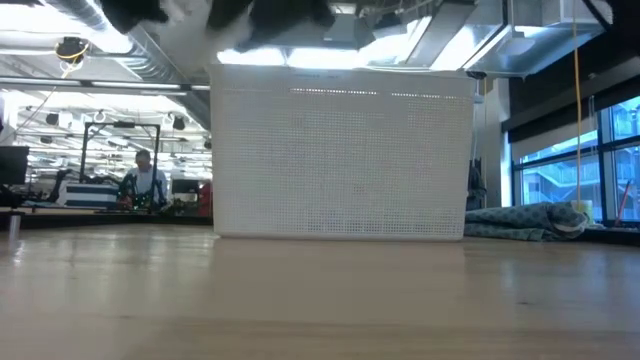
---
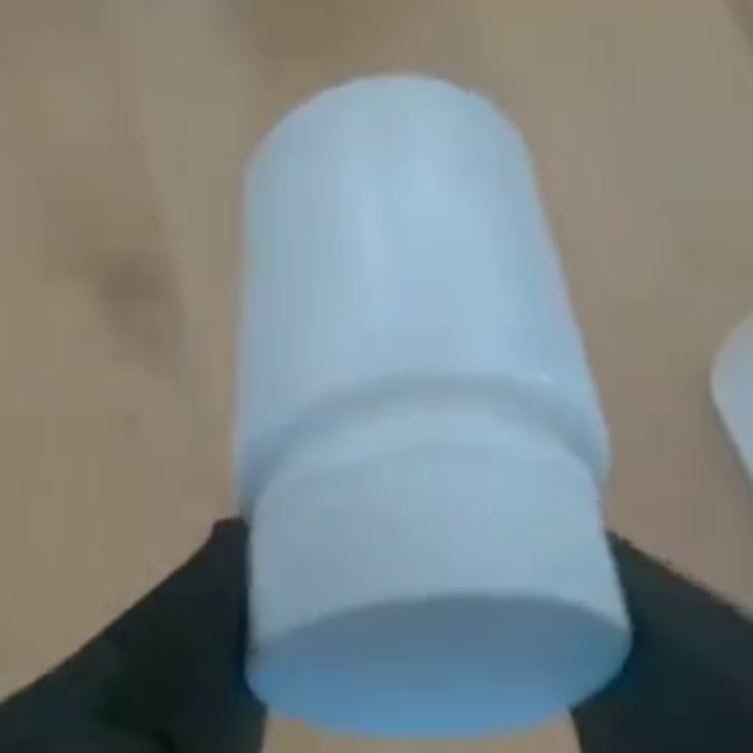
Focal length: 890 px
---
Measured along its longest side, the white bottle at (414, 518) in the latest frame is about 7.4 cm.
